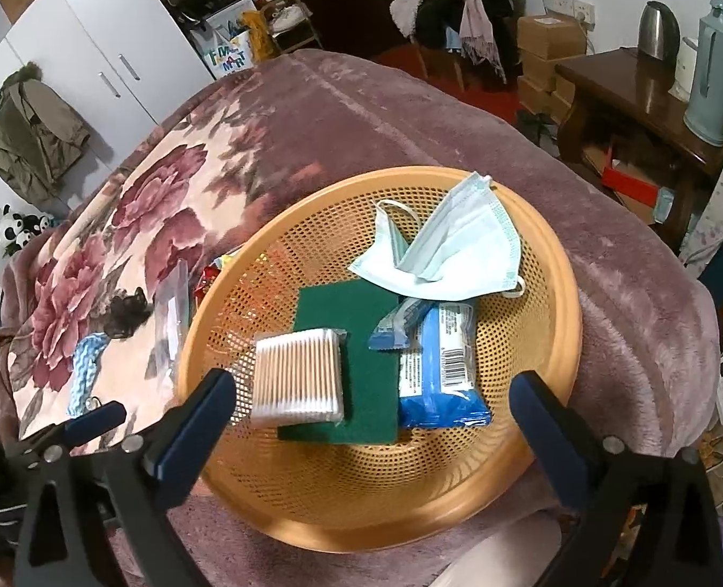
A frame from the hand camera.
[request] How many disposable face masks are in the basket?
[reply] There is one face mask in the basket.
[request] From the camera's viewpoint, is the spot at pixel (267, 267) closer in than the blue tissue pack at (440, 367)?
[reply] no
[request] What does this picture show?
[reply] A round, tan-orange plastic basket holding a few household items sits on a soft floral blanket in a cluttered room, with dark gripper arms reaching in from the lower edge.
